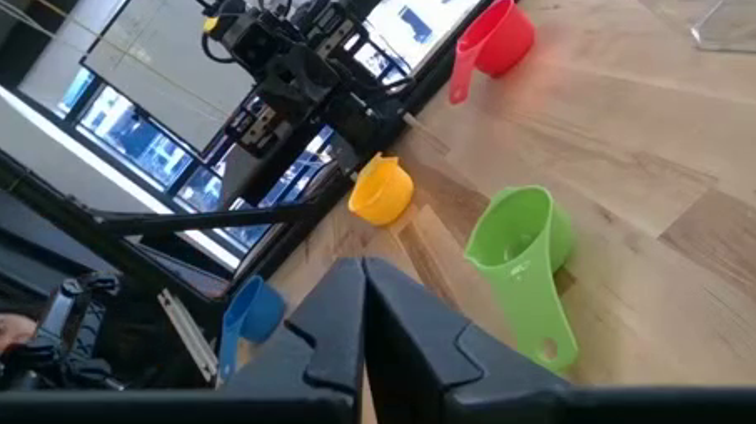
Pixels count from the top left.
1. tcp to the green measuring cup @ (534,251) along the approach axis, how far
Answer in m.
0.191 m
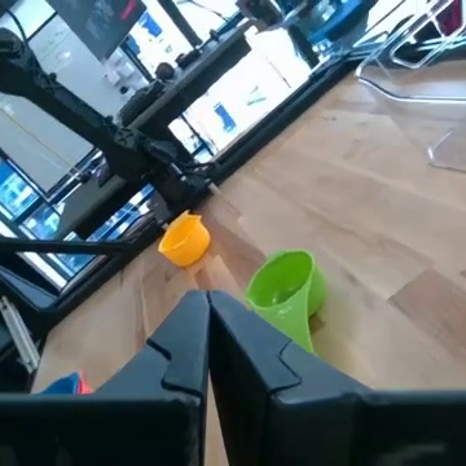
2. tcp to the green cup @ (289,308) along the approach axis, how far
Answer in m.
0.188 m
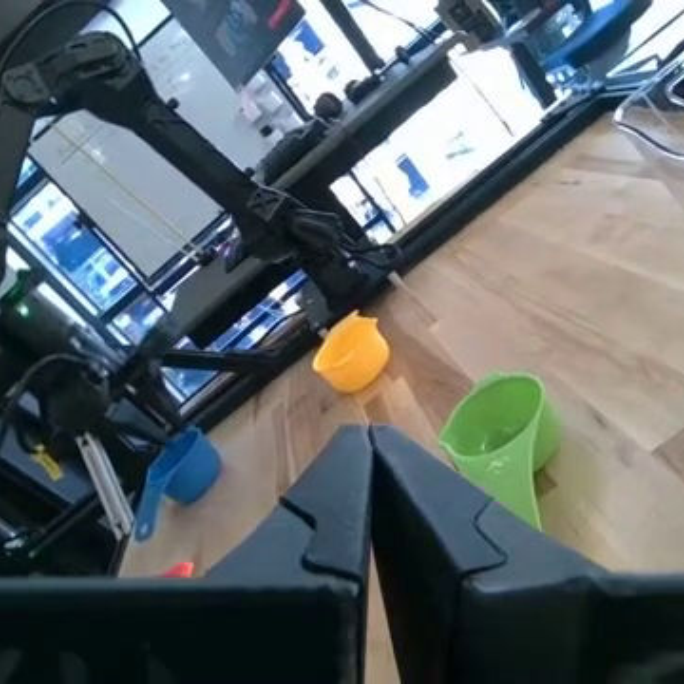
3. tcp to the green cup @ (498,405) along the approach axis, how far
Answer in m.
0.247 m
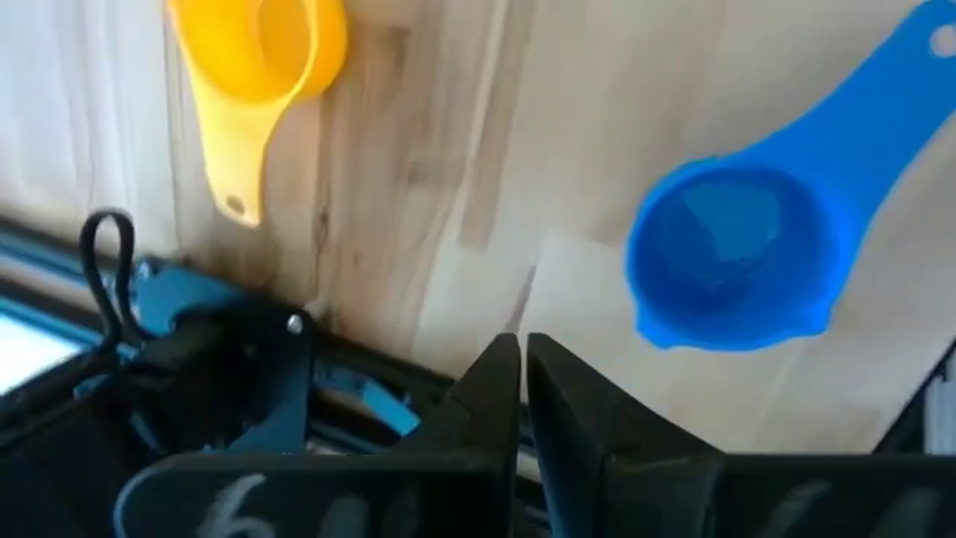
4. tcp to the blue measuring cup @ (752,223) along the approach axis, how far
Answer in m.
0.107 m
